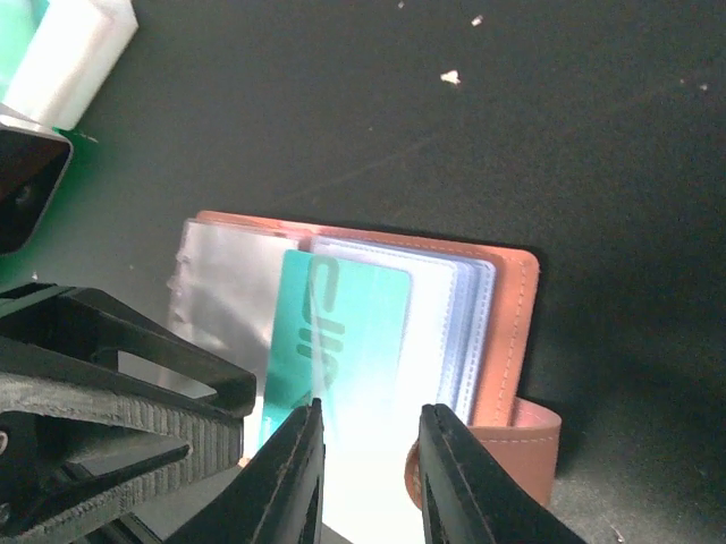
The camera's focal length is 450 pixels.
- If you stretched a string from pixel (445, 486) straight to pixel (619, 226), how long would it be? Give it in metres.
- Around 0.082 metres
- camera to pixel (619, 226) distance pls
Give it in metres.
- Around 0.112 metres
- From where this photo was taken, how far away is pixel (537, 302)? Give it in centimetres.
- Around 12.3 centimetres
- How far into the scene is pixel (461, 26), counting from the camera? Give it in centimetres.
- Around 14.0 centimetres
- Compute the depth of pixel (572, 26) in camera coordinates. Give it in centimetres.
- Around 12.0 centimetres
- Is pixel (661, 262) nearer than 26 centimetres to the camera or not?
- Yes
